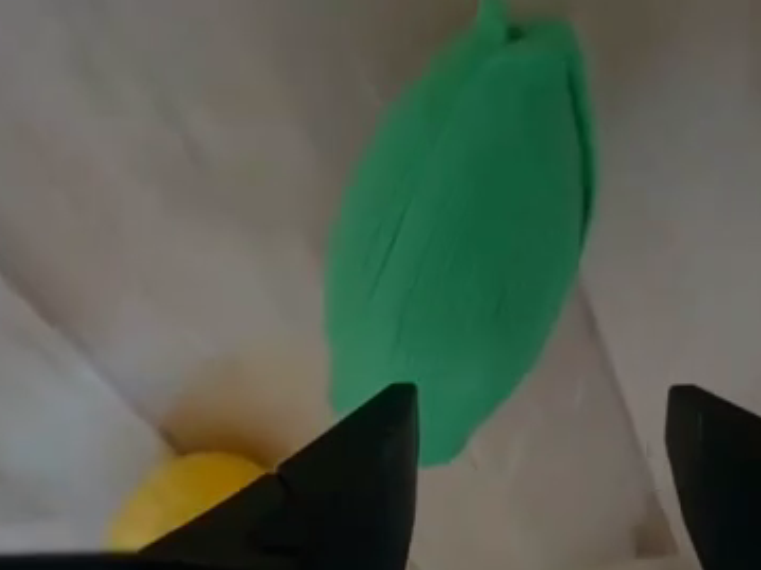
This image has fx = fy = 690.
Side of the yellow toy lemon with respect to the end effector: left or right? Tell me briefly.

The yellow toy lemon? left.

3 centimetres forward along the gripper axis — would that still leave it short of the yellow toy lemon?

Yes

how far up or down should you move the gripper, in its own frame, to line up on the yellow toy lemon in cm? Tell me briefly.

Looks like 5.6 centimetres down.

